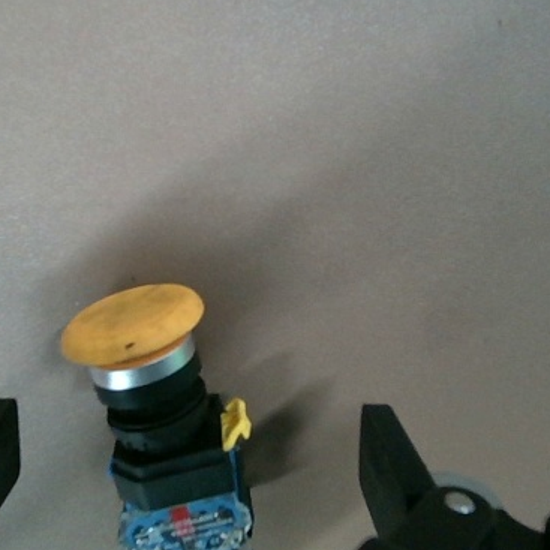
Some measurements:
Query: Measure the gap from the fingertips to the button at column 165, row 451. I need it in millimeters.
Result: Roughly 11 millimeters
